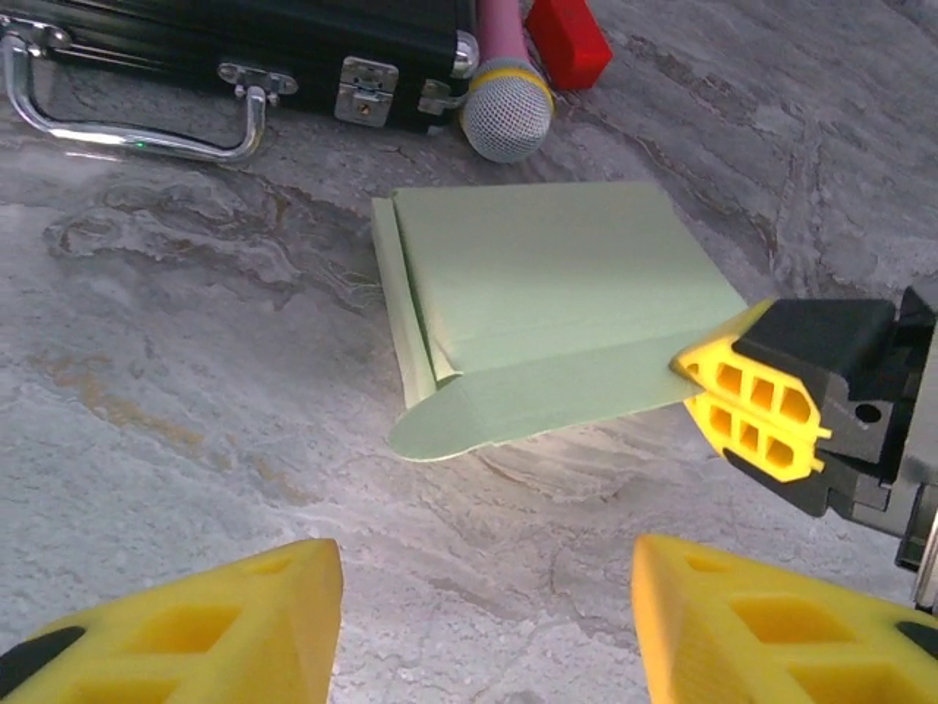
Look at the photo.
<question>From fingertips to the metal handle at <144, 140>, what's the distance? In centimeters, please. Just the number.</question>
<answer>26.6</answer>
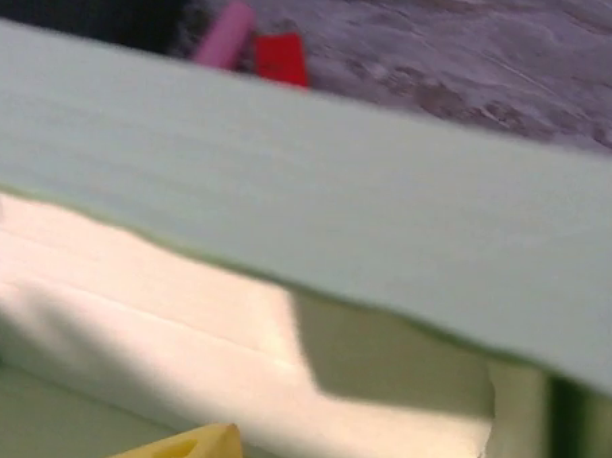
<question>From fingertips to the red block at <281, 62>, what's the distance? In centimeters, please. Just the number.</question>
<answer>28.8</answer>
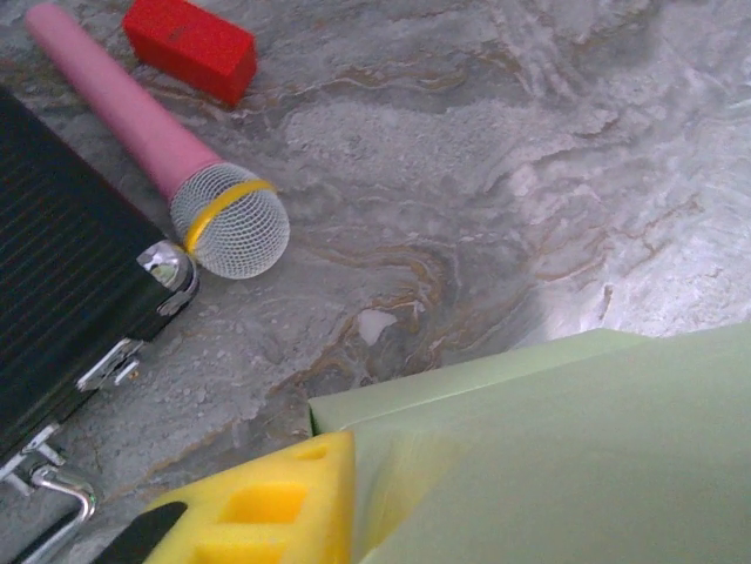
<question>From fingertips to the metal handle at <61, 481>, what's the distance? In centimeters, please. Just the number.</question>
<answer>17.8</answer>
